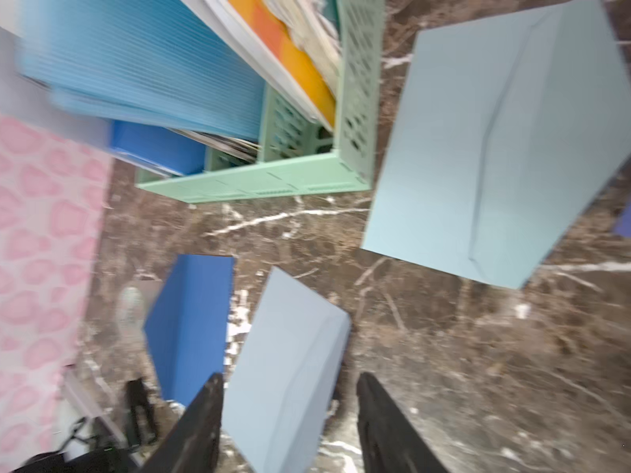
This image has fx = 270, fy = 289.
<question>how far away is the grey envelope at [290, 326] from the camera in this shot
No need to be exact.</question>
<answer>32 cm</answer>
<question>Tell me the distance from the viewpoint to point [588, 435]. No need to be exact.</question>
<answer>20 cm</answer>
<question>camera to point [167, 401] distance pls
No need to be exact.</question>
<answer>41 cm</answer>
